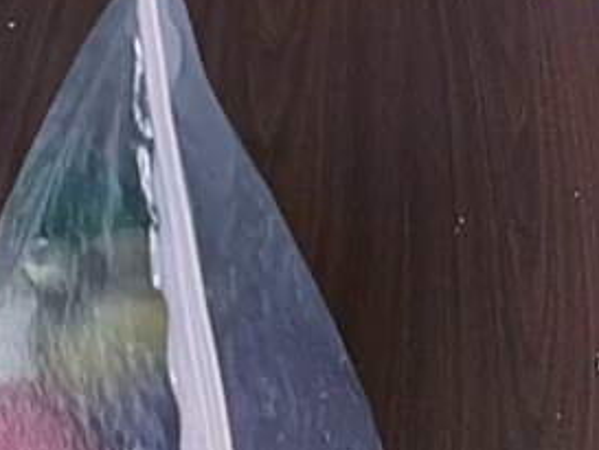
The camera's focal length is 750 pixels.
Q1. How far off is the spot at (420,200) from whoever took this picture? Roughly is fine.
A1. 48 cm

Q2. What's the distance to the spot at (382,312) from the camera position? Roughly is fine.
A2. 44 cm

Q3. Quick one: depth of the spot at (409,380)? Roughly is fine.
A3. 43 cm

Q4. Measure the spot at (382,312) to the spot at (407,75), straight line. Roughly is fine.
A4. 18 cm

